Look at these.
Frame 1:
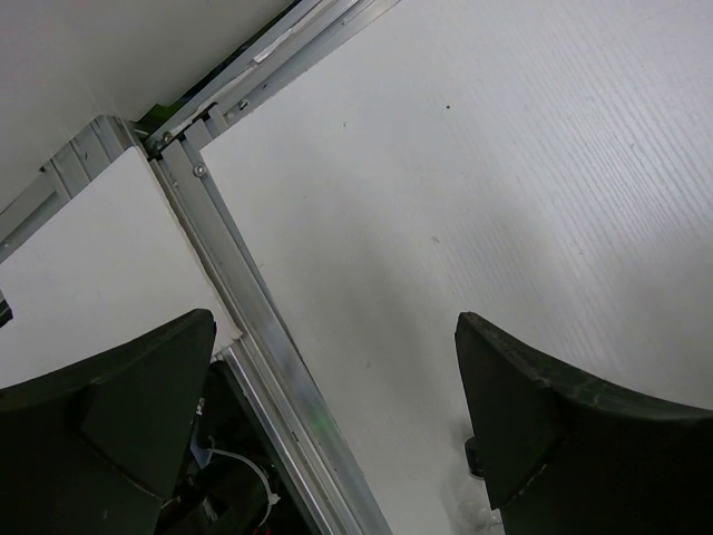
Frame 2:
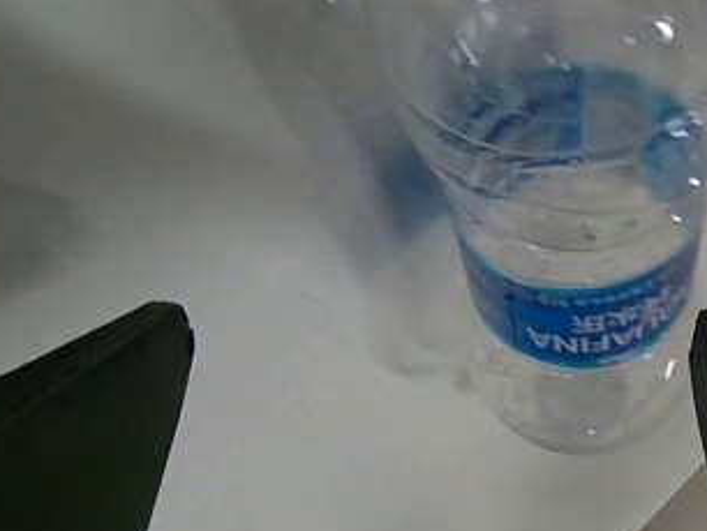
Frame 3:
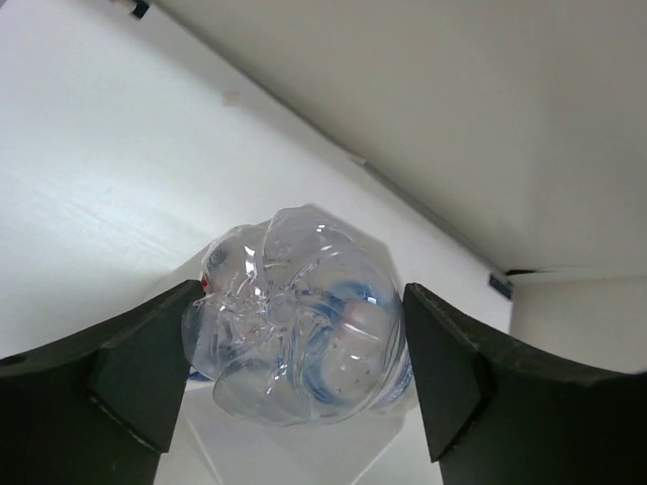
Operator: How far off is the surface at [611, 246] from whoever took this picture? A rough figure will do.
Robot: It's 776 mm away.
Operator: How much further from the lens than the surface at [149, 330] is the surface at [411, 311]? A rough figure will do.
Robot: 35 mm more distance.
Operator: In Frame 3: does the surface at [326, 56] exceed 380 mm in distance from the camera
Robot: Yes
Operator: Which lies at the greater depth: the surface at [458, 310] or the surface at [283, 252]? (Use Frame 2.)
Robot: The surface at [458, 310] is more distant.
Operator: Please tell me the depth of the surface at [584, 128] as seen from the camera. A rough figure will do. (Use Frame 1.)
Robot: Looks like 265 mm.
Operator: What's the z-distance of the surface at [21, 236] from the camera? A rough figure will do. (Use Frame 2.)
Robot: Depth: 156 mm.
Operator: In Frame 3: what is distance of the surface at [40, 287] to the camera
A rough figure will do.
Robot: That's 433 mm.
